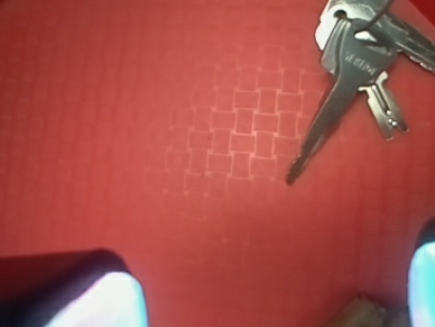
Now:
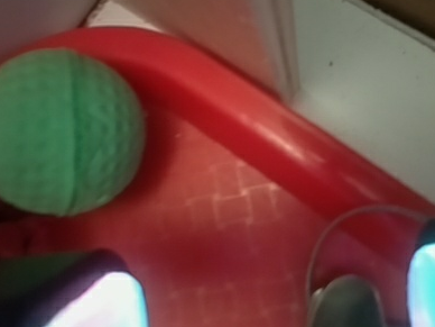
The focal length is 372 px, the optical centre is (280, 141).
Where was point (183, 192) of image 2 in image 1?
out of view
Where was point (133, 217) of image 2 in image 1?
out of view
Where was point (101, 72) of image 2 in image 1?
out of view
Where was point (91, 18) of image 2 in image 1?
out of view
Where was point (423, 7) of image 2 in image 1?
out of view
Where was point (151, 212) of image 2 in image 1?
out of view
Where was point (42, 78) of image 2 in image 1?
out of view
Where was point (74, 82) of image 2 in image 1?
out of view
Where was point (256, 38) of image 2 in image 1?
out of view
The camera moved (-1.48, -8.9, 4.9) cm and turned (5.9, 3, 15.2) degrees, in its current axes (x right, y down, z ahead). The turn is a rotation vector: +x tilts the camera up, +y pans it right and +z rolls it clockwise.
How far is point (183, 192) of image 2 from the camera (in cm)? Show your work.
In image 1: out of view, so can't triangulate
Estimated depth: about 10.8 cm
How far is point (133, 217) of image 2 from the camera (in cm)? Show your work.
In image 1: out of view, so can't triangulate
Estimated depth: about 10.8 cm
